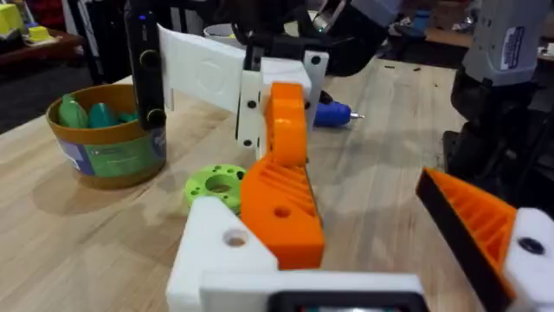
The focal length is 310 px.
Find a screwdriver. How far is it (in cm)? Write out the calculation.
Location: (335, 113)
Endpoints: (339, 102), (339, 126)
Apparent size = 126 - 102 = 24 px
Real size ≈ 4.1 cm
Depth = focal length * real size / apparent size = 310 * 4.1 / 24 = 53.0 cm
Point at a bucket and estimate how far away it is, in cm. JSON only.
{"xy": [116, 154], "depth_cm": 38.7}
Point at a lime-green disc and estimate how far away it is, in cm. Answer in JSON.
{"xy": [214, 181], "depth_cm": 42.3}
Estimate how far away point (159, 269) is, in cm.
32.6
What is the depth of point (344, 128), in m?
0.576
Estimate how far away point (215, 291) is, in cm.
10.1
